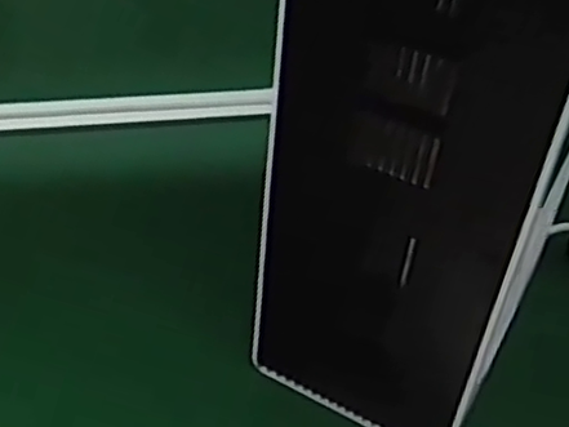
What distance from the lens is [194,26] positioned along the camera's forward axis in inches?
41.13

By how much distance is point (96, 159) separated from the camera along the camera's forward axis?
699mm

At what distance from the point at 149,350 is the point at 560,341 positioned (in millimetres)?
297

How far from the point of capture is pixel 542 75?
35.5 centimetres

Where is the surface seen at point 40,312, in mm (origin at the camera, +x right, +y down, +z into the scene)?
(-189, 77, 632)

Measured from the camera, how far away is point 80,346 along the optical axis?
2.047ft

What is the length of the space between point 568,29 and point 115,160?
0.444m

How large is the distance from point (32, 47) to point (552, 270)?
756 mm

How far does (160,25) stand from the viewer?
41.79 inches

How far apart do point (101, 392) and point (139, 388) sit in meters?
0.031

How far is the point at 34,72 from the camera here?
1.105 metres

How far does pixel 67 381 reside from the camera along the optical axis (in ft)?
2.028

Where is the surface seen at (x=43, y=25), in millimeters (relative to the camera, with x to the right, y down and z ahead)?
(-329, -257, 1093)

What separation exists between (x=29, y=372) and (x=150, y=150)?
0.212 m

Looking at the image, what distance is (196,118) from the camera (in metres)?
0.750

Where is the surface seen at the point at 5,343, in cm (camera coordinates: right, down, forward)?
(-21.5, 10.0, 62.6)

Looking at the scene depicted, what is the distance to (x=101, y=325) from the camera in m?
0.625
